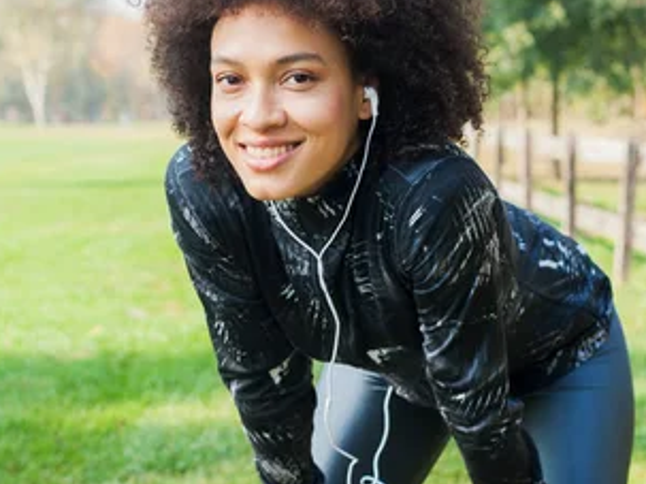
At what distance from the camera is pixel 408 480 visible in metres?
2.61

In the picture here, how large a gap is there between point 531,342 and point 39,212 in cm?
1772

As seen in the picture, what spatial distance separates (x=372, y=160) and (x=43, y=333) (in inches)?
282

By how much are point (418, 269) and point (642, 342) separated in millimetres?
6360

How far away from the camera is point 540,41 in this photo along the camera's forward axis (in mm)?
23171

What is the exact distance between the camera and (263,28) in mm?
2125

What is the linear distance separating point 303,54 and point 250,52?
0.09 meters

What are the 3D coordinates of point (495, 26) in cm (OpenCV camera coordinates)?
(300, -374, 2285)

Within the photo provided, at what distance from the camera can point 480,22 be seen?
7.96 ft

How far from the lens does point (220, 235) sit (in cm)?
232

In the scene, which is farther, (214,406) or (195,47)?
(214,406)

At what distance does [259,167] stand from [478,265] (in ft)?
1.30

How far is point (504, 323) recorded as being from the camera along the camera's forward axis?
90.9 inches

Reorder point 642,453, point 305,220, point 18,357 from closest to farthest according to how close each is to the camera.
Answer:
point 305,220
point 642,453
point 18,357

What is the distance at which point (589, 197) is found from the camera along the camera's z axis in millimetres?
20080

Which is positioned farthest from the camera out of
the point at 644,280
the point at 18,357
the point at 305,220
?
the point at 644,280

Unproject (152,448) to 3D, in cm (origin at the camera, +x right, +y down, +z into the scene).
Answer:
(-80, 97, 608)

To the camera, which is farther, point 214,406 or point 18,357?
point 18,357

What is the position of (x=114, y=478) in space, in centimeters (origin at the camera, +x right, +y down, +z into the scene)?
(-91, 103, 567)

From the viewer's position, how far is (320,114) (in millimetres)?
2136

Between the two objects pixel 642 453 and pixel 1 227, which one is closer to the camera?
pixel 642 453

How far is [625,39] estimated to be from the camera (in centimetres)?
2385

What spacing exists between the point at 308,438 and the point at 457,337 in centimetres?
47
